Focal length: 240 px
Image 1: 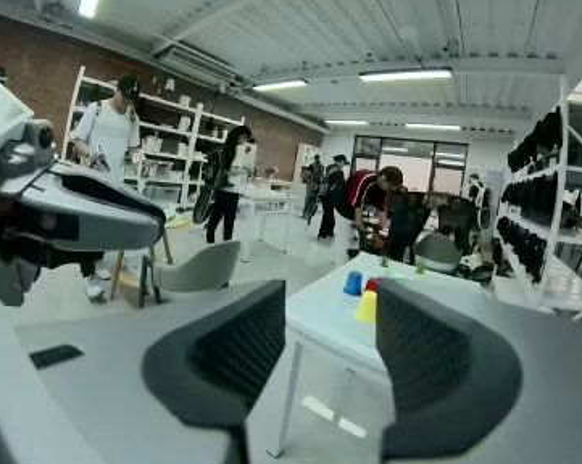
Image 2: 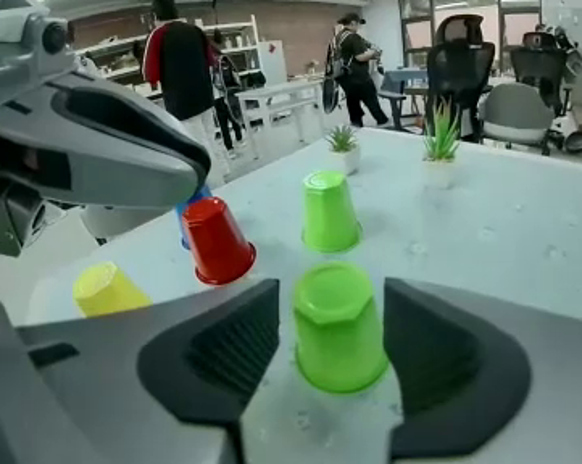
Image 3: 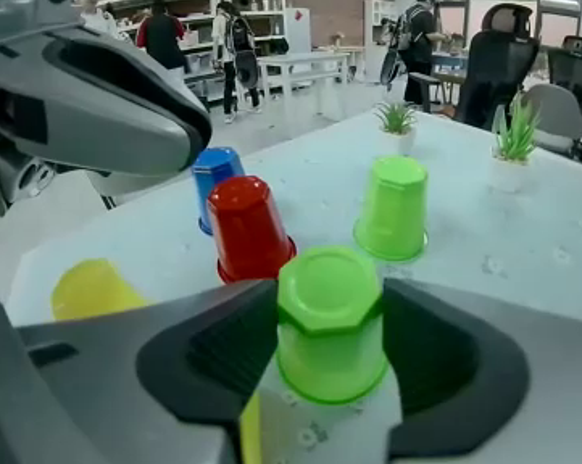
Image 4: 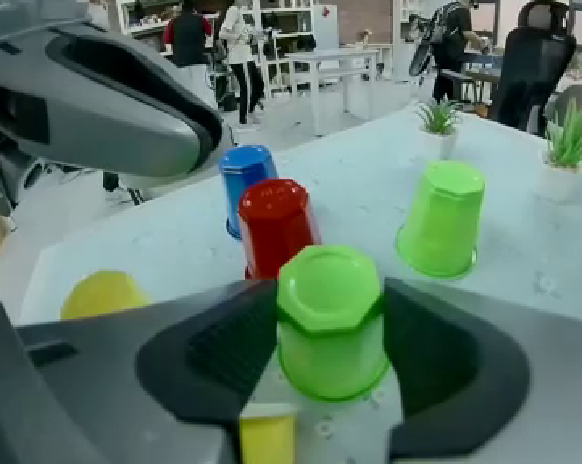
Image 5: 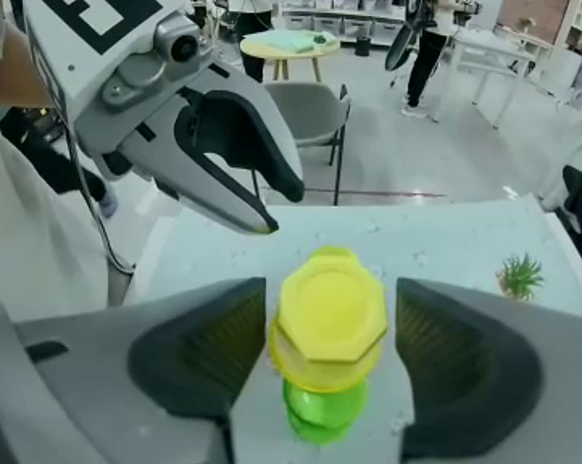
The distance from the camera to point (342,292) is 0.12 m.
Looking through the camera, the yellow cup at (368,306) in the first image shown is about 0.73 m away.
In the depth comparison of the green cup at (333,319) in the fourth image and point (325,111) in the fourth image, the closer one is the green cup at (333,319) in the fourth image.
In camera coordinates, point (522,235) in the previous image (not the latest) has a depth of 0.18 m.
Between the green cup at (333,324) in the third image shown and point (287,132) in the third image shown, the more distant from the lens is point (287,132) in the third image shown.
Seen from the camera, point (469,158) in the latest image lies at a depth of 1.52 m.
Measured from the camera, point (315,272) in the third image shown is 0.11 m away.
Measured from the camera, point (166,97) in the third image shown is 0.11 m away.
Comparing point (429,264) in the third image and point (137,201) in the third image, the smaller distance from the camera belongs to point (429,264) in the third image.
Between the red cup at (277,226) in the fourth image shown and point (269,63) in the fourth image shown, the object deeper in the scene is point (269,63) in the fourth image shown.
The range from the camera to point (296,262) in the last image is 0.37 m.
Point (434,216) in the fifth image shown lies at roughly 0.39 m from the camera.
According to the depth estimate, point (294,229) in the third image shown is 0.26 m from the camera.
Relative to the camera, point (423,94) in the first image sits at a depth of 3.36 m.
